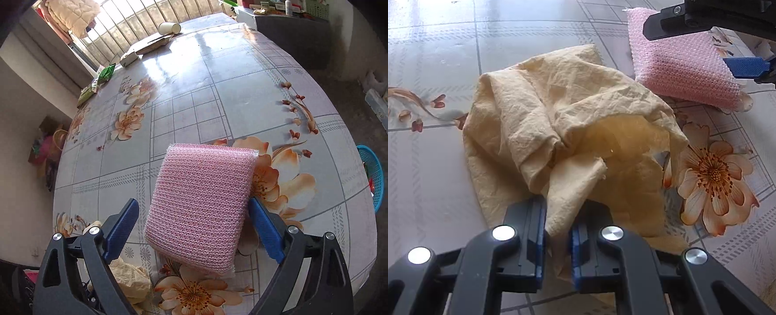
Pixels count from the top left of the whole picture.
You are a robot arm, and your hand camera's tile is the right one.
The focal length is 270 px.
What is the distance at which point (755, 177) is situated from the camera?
0.600 ft

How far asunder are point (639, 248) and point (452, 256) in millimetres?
57

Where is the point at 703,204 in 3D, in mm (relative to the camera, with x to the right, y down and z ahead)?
(76, 31, 158)

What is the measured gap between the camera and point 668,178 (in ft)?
0.52

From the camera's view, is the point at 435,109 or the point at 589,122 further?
the point at 435,109

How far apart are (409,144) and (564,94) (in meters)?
0.09

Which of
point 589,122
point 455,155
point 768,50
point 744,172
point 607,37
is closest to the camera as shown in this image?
point 589,122

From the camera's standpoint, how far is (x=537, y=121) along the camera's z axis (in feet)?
0.36

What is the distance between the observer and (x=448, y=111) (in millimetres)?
137

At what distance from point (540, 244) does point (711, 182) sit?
132mm

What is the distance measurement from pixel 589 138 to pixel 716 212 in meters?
0.11

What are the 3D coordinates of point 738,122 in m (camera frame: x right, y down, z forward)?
(0.138, -0.025, 0.210)

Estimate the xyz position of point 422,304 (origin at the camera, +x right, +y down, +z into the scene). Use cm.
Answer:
(-3.9, 4.0, 5.4)

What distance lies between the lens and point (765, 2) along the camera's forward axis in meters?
0.09

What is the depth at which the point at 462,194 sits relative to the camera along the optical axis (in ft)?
0.39

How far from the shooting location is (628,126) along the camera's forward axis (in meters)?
0.11

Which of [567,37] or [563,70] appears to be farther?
[567,37]

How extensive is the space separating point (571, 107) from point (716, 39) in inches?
10.38

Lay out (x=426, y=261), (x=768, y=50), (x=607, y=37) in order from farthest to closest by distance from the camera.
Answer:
(x=768, y=50), (x=607, y=37), (x=426, y=261)

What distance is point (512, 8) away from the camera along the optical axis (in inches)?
7.88

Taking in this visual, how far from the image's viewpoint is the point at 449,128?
0.13 metres

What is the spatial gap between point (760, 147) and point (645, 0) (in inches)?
8.36

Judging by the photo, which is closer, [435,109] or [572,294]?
[572,294]
